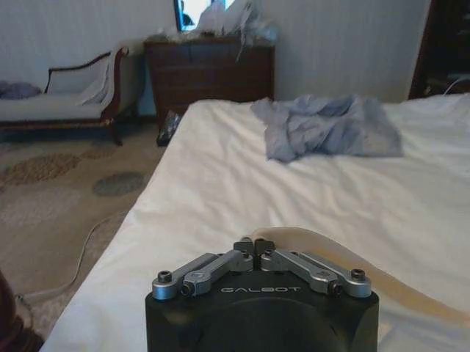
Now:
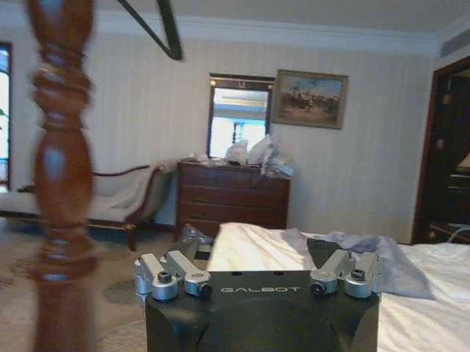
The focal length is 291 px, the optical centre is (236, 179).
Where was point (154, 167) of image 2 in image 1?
[116, 51]
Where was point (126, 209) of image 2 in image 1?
[100, 103]
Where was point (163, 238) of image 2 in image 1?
[149, 130]
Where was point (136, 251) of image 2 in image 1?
[123, 146]
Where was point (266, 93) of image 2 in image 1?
out of view
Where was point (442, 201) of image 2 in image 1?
[447, 50]
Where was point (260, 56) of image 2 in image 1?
out of view
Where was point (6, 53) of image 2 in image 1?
out of view
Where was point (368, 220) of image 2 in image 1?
[363, 83]
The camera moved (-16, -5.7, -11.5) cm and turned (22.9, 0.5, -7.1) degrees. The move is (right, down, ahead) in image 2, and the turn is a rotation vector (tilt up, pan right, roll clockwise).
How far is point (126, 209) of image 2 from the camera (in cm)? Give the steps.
Match in image 1: (100, 103)
Lens distortion: small
Without the rotation = (100, 103) rotated by (-22.9, -0.5, 7.1) degrees = (104, 205)
Shift in x = 104 - 126 = -22 px
Pixels from centre = 104 - 236 = -132 px
Depth = (focal length × move right - pixels from centre × move ahead) / shift = (291 × (-16) - (-132) × (-11.5)) / (-22) = (-4656 - 1518) / (-22) = -6174 / (-22) = 280.6 cm
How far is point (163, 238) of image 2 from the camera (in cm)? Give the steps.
Match in image 1: (149, 130)
Lens distortion: small
Without the rotation = (149, 130) rotated by (-22.9, -0.5, 7.1) degrees = (145, 237)
Shift in x = 145 - 163 = -18 px
Pixels from centre = 145 - 236 = -91 px
Depth = (focal length × move right - pixels from centre × move ahead) / shift = (291 × (-16) - (-91) × (-11.5)) / (-18) = (-4656 - 1046.5) / (-18) = -5702.5 / (-18) = 316.8 cm
